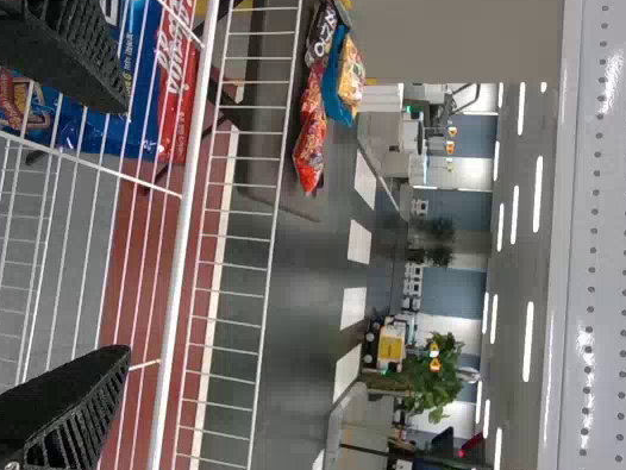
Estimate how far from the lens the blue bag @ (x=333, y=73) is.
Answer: 56.9 inches
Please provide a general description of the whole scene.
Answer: The image is turned on its side and shows white wire shelving with colourful snack packages, with black gripper fingers at the edge of the view. Beyond the shelving is a large indoor space with a grey floor, green plants and rows of bright ceiling lights. A pale perforated panel runs along one side.
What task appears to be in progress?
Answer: The gripper appears to be handling or arranging snack packages on a wire shelf.
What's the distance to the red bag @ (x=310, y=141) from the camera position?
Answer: 50.6 inches
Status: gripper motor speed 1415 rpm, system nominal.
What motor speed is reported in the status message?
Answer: 1415 rpm
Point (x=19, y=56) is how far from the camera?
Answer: 4.9 inches
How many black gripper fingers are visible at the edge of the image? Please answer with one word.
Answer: Two
